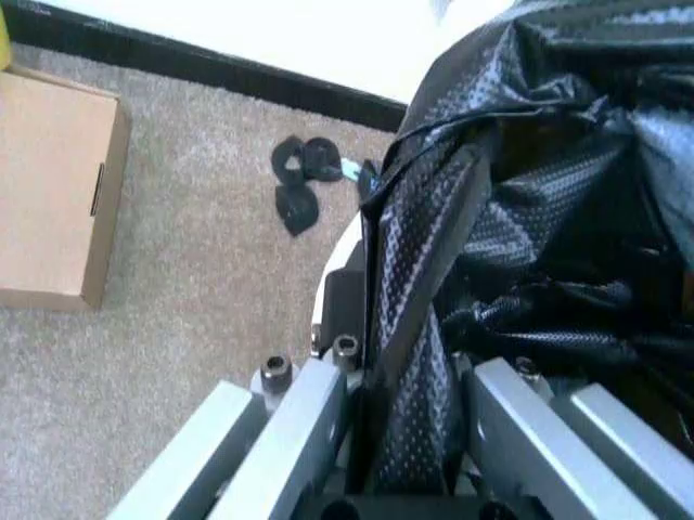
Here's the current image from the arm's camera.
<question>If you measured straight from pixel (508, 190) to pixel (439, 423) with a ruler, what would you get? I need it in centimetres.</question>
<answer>Around 5.0 centimetres, point to point.</answer>
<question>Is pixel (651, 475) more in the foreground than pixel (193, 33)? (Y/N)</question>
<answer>Y</answer>
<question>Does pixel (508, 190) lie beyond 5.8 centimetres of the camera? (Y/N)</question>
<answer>Y</answer>
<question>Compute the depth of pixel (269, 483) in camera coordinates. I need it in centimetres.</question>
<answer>Somewhere near 6.0 centimetres.</answer>
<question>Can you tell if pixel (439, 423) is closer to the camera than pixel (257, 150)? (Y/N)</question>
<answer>Y</answer>
